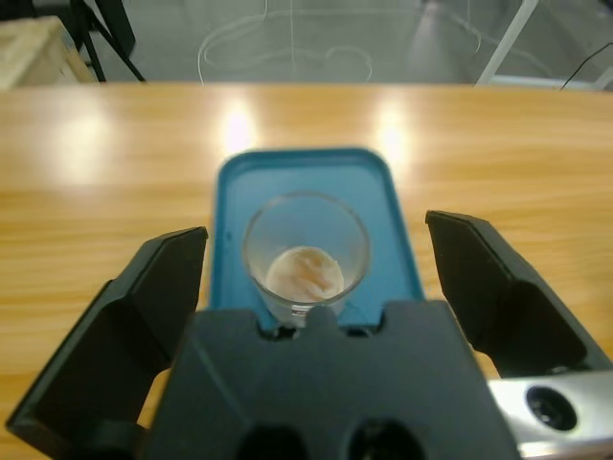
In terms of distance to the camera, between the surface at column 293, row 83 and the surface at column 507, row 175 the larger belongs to the surface at column 293, row 83.
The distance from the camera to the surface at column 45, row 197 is 26.5 cm.
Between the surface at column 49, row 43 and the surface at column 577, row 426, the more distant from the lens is the surface at column 49, row 43.
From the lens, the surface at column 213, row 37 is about 166.9 cm away.
